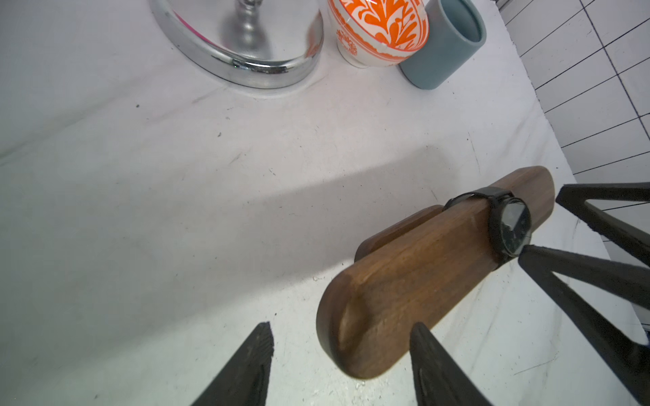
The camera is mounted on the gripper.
Would the hand remain short of the black watch at pixel <508, 223> following a 180 mm forward move along its axis? Reply YES or NO.

NO.

Would the hand remain short of the blue-grey cup at pixel <427, 66> following a 100 mm forward move along its axis? Reply YES or NO.

YES.

The blue-grey cup at pixel <427, 66>, left of the hand or right of it?

Right, no doubt.

What horizontal-and-vertical displacement aligns the gripper with the black watch at pixel <508, 223>?

Just 120 mm to the right and 5 mm up.

Along the tool's up/down axis, how far is the blue-grey cup at pixel <427, 66> from the gripper's pointing line?

Moving 102 mm up aligns it.

